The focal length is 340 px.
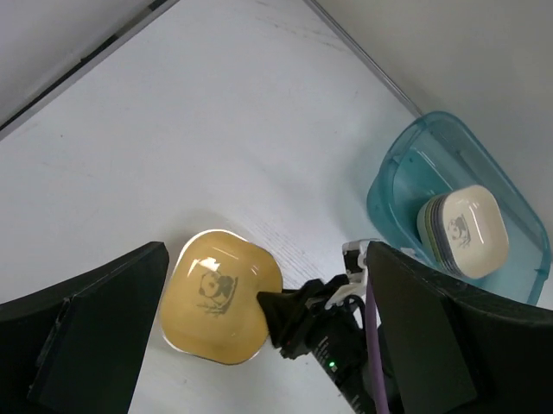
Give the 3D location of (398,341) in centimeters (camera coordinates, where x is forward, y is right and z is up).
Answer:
(11.1, 4.0, -4.3)

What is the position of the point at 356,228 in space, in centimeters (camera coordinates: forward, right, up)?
(53.9, 12.3, -2.7)

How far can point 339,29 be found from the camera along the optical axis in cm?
60.6

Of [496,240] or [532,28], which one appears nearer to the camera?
[532,28]

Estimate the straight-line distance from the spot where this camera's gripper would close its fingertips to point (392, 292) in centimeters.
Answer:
5.7

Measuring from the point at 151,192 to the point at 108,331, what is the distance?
350 mm

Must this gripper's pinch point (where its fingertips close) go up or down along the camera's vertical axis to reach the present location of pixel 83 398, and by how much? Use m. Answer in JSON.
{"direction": "down", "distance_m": 0.031}

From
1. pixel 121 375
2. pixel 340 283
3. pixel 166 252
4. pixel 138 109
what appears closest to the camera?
pixel 121 375

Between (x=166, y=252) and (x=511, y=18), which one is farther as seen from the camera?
(x=511, y=18)

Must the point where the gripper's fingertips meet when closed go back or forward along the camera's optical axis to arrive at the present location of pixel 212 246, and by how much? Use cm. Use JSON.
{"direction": "forward", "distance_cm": 28.7}

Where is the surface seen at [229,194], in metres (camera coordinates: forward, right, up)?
(0.464, -0.068, 0.024)

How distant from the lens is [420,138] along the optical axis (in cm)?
62.3

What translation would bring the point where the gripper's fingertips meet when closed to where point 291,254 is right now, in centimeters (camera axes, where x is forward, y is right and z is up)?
(33.6, 2.4, -4.4)

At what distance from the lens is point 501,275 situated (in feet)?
2.083

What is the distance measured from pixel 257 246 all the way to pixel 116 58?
306 millimetres

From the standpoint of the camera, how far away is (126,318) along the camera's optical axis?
0.108 m

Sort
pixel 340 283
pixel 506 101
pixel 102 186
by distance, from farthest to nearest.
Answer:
1. pixel 506 101
2. pixel 102 186
3. pixel 340 283

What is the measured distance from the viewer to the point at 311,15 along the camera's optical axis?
1.920ft

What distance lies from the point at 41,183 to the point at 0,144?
0.190 feet

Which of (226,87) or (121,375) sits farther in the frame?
(226,87)

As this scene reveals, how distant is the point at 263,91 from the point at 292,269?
0.272 m

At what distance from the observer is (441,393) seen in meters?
0.082

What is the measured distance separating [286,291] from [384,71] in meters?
0.460

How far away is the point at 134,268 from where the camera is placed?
0.373 ft

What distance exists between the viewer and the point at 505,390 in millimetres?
62

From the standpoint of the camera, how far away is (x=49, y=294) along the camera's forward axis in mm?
87

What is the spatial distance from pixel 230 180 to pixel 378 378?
306mm
